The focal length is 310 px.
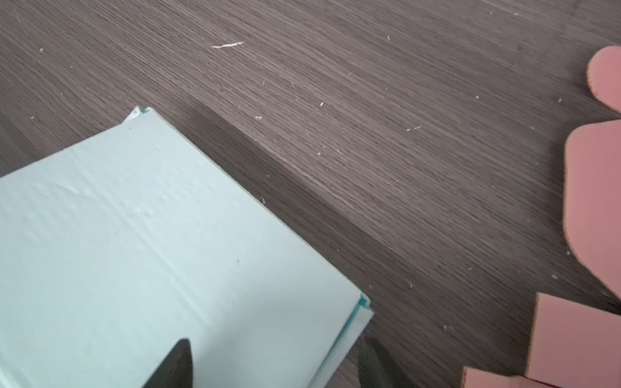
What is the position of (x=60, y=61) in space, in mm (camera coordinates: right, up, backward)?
(-200, 100, -219)

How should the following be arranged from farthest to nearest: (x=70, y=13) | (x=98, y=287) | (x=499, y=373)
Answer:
(x=70, y=13)
(x=499, y=373)
(x=98, y=287)

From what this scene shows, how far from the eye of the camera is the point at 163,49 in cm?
21.6

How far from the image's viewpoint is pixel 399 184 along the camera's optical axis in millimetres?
185

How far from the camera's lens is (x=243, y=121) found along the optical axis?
19.9cm

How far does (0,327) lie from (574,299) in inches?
9.57

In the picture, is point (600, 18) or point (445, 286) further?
point (600, 18)

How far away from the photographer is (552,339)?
15.3 cm

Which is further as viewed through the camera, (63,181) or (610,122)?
(610,122)

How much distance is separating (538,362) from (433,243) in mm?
62

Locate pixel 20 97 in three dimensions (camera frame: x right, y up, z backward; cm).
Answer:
(-22.8, 7.2, -21.4)

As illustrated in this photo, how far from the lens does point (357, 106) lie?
0.198 meters

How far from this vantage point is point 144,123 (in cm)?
14.9

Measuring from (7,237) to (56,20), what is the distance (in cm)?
22.2

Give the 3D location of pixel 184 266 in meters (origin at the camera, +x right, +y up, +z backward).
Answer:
(-0.050, -0.026, -0.116)

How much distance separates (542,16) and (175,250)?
0.826 feet

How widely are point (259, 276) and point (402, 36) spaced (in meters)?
0.176

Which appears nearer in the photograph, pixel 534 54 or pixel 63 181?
pixel 63 181

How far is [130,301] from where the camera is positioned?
10.4 cm

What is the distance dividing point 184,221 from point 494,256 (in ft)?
0.523

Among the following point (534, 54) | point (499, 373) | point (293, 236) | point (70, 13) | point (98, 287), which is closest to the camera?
point (98, 287)

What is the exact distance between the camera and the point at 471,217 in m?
0.180

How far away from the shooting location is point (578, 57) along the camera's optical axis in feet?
0.651
